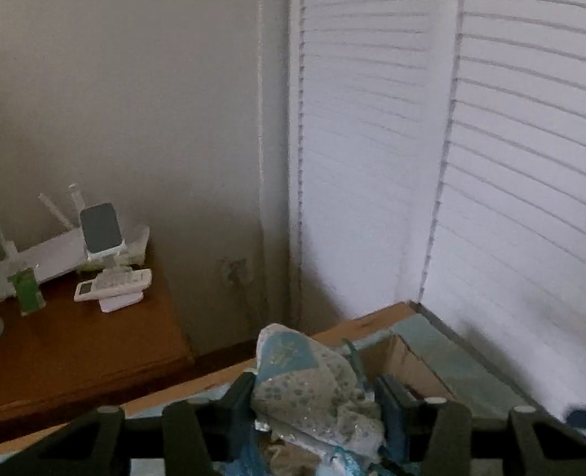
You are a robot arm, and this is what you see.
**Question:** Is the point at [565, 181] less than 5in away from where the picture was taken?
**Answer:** no

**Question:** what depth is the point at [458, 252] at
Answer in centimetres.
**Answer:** 45.6cm

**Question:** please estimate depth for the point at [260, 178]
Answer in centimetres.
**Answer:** 94.1cm

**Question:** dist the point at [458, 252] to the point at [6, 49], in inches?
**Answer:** 32.7in

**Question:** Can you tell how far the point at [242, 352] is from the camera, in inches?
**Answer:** 44.2in

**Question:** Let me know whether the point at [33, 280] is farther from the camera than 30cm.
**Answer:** yes

